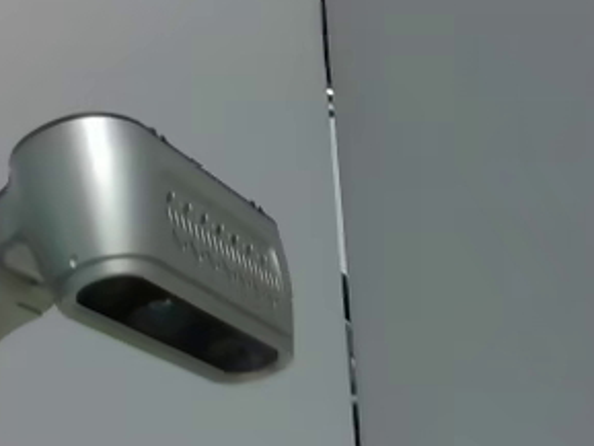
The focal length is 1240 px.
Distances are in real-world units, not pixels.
The spot at x=512, y=288 from the spot at x=518, y=253, distance? Round it.
about 2cm
Which is further into the scene, the spot at x=529, y=196 or the spot at x=97, y=95?
the spot at x=97, y=95
Which has more distance from the camera: the spot at x=512, y=288 or the spot at x=336, y=194?
the spot at x=336, y=194
I want to know how far the spot at x=518, y=253 is from the camera. Round it.
about 75cm
